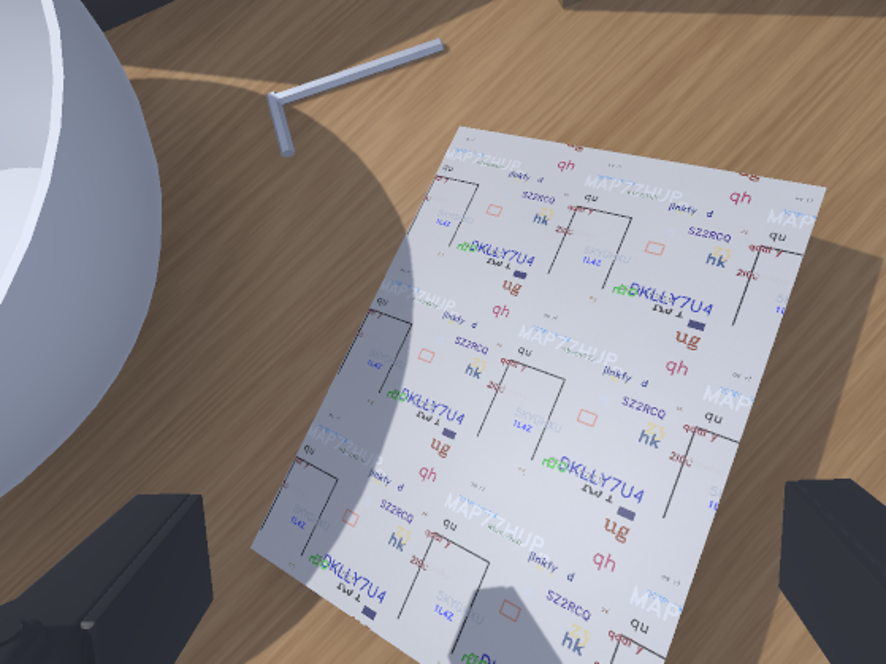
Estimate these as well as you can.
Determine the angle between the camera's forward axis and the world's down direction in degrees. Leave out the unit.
16
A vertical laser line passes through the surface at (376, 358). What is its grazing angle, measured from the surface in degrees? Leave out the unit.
71
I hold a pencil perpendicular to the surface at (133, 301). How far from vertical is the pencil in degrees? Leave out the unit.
70
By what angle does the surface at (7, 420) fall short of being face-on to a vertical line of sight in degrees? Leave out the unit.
84
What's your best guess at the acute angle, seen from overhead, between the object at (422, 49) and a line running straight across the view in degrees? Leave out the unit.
17
